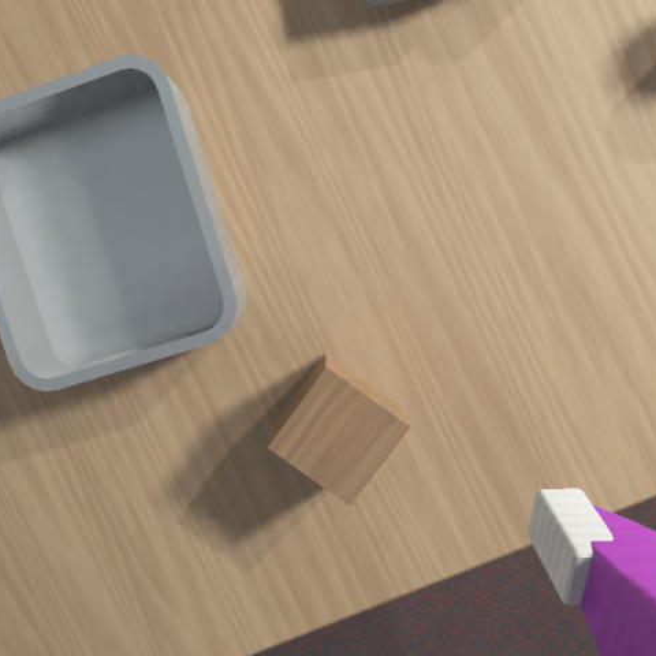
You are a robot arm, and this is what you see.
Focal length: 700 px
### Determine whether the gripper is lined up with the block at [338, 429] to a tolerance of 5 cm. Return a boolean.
False

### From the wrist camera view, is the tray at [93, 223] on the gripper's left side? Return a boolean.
True

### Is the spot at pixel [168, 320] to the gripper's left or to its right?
Left, I think.

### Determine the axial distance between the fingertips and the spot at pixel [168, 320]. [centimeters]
I'd say 18.1 cm.

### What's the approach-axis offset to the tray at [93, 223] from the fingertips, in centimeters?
Still 19.8 cm.

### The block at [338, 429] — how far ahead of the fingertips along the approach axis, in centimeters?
Roughly 12.9 cm ahead of the tips.

